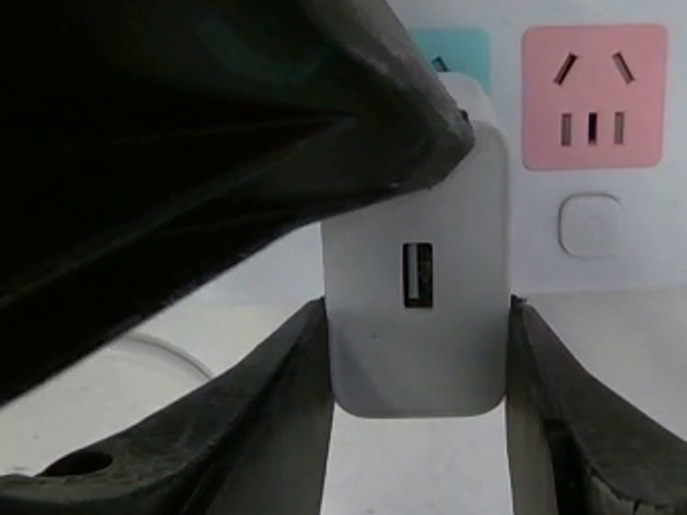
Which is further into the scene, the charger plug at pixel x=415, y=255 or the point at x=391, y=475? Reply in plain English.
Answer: the point at x=391, y=475
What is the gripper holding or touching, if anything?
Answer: A white charger with a USB port
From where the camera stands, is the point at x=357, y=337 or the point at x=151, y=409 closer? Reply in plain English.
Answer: That would be the point at x=357, y=337.
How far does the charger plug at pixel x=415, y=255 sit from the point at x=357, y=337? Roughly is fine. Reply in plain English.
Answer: Roughly 0.02 meters.
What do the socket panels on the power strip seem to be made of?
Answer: They seem to be made of smooth, hard plastic.
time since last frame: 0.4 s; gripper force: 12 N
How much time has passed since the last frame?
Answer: 0.4 s
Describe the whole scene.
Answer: A dark gripper is in the foreground, in front of a white power strip with pink and teal socket panels. The strip lies on a pale surface, and part of a pale, curved, rounded shape shows at the left.
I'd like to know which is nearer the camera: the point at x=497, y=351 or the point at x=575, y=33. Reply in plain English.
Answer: The point at x=497, y=351, it seems.
